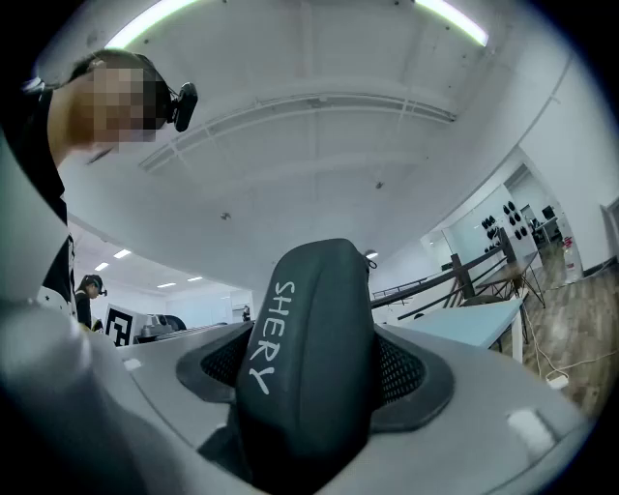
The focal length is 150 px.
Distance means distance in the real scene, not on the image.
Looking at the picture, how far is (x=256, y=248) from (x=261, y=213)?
1772mm

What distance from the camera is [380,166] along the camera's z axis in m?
3.042

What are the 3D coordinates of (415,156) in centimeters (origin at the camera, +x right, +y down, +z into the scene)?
(267.9, -236.0, 280.5)

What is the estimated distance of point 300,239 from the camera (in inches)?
213.60

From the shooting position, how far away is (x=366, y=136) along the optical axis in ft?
7.653

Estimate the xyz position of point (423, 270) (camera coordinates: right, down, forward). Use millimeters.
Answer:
(4087, 716, 4409)

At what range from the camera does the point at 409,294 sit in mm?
1214

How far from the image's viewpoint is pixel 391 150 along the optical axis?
2.655 m

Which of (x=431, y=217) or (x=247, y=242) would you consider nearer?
(x=431, y=217)

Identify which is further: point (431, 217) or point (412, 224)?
point (412, 224)

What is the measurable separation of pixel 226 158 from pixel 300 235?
345.9cm

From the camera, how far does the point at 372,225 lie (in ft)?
17.997

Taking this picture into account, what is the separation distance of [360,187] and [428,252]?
3.207 m

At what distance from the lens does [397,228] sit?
4652 millimetres

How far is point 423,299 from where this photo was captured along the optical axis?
103.00 inches

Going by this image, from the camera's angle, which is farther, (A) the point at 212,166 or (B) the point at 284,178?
(B) the point at 284,178

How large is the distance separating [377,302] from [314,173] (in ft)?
9.218

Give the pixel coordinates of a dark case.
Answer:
(310, 367)
